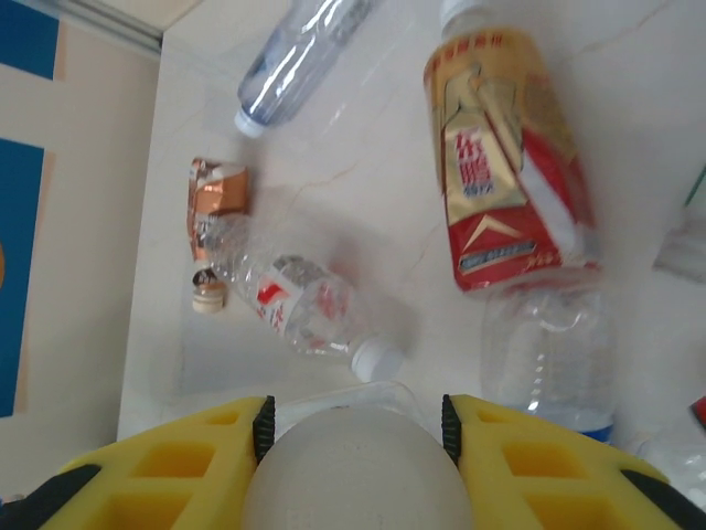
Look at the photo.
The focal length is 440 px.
(1) Checking: how far is the pale bottle at 353,477 from my camera right now in inches?
Solution: 2.7 in
(2) How far does the camera sit from the spot at 666,363 in inches?
Solution: 8.2 in
(3) Of the spot at 509,166 and the spot at 484,501, which sits deeper in the scene?
Solution: The spot at 509,166
(4) Is it the case that the spot at 507,16 is closer to the camera than the spot at 312,252?
Solution: Yes
(5) Distance of the spot at 163,251 from the lens in inches?
Solution: 24.6 in
